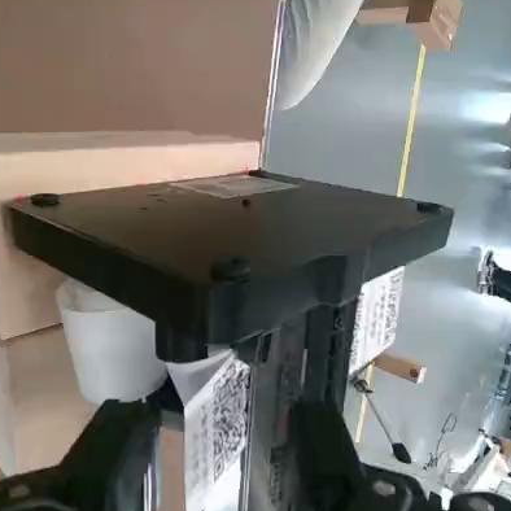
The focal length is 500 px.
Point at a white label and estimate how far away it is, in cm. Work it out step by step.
Location: (226, 187)
Edge pixels: (174, 186), (296, 186)
Apparent size = 296 - 174 = 122 px
Real size: about 7.7 cm
Depth = focal length * real size / apparent size = 500 * 7.7 / 122 = 31.6 cm
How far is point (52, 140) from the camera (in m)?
0.31
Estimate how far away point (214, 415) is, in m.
0.19
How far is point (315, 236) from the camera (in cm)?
21.5
